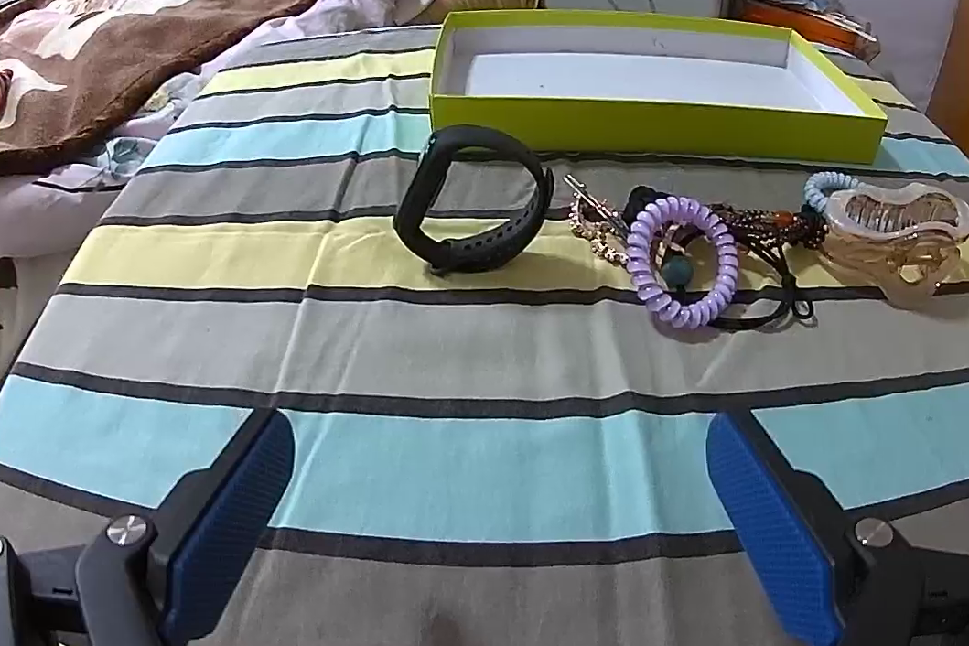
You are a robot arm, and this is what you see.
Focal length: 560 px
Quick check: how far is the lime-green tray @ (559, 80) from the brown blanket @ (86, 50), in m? 0.713m
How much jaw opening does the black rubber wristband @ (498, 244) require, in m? 0.054m
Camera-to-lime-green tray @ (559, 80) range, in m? 0.367m
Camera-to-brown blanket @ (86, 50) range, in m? 0.619m
